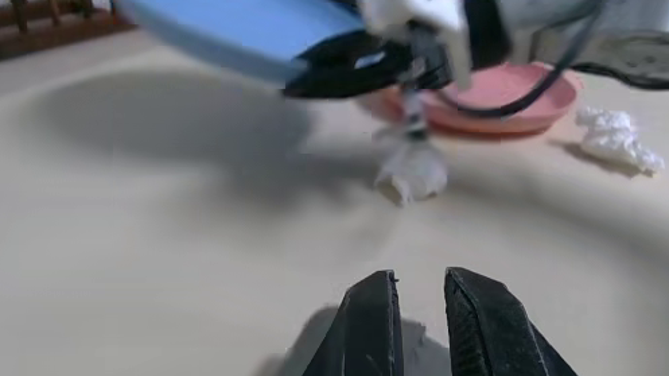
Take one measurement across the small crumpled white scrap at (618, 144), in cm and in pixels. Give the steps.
Real span ≈ 4.3 cm
Opposite edges: (612, 163), (629, 115)
Span in pixels = √((629 − 612)² + (163 − 115)²) = 51 px
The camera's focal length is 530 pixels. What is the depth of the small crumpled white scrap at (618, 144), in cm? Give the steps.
Depth = focal length × real span ÷ span in pixels = 530 × 4.3 ÷ 51 = 44.7 cm
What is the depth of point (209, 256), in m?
0.283
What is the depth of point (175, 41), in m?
0.294
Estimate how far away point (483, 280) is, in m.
0.086
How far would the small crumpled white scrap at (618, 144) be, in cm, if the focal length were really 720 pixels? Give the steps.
Depth = focal length × real span ÷ span in pixels = 720 × 4.3 ÷ 51 = 60.7 cm
